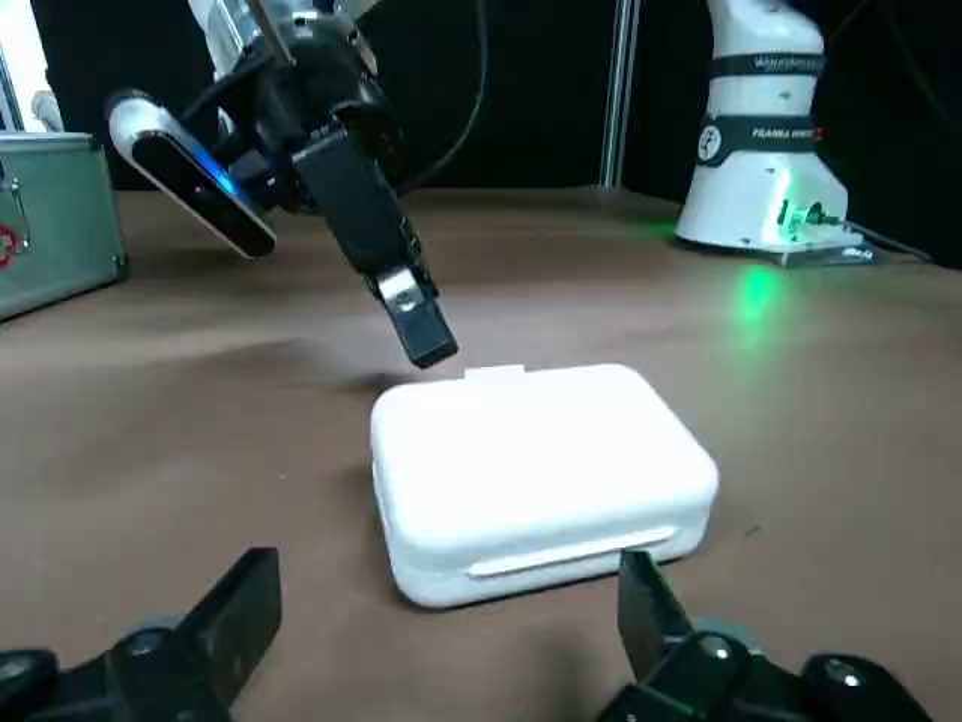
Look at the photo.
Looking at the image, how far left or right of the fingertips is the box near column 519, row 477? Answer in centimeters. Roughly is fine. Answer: right: 2
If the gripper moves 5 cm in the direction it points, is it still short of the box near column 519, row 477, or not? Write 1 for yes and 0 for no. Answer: 0
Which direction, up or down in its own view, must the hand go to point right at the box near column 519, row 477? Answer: up
